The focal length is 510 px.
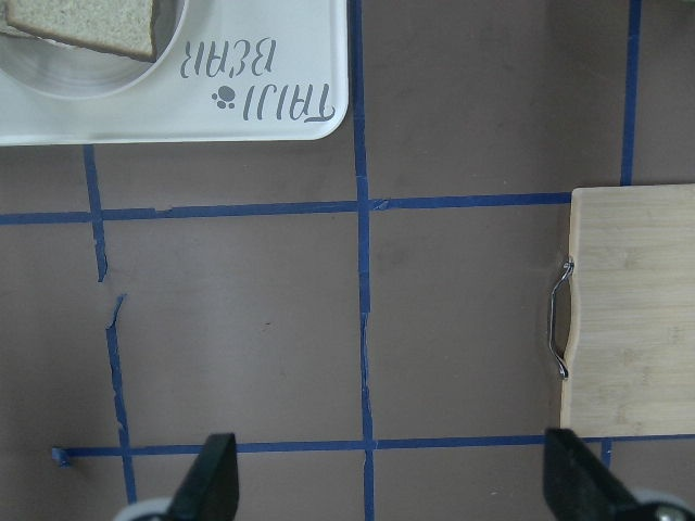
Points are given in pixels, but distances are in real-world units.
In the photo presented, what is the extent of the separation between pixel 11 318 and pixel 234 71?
312 mm

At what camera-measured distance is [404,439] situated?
50.0 centimetres

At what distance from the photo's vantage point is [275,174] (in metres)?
0.453

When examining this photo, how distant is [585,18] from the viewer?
1.400 feet

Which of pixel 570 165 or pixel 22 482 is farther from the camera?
pixel 22 482

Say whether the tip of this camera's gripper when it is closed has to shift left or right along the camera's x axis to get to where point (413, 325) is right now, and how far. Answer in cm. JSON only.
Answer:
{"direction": "right", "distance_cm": 4.8}

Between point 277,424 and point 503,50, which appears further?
point 277,424

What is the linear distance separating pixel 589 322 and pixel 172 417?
15.97 inches

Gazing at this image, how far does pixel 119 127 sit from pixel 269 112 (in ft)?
0.437

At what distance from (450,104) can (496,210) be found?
102mm

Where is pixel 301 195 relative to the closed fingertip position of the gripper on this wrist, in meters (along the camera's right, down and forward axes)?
(-0.056, -0.116, 0.297)

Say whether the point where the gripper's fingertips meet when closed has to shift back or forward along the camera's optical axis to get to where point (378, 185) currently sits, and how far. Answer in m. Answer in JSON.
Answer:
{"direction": "forward", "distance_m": 0.294}

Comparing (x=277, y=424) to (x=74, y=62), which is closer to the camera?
(x=74, y=62)

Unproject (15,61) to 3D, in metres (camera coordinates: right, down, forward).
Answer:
(-0.290, -0.173, 0.435)

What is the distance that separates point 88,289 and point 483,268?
0.368m

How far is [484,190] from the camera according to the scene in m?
0.454

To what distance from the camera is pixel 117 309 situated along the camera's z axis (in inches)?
18.65

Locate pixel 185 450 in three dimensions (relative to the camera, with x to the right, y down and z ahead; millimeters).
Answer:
(-164, 190, 503)

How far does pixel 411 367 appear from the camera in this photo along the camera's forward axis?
486 millimetres

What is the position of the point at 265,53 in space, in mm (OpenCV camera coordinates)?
(-72, -177, 433)

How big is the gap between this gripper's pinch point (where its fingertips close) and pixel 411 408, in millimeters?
348

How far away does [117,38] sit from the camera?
39.2 cm

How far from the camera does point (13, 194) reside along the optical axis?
457 mm

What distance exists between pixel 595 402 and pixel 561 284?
11.7 centimetres

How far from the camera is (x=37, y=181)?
1.493ft
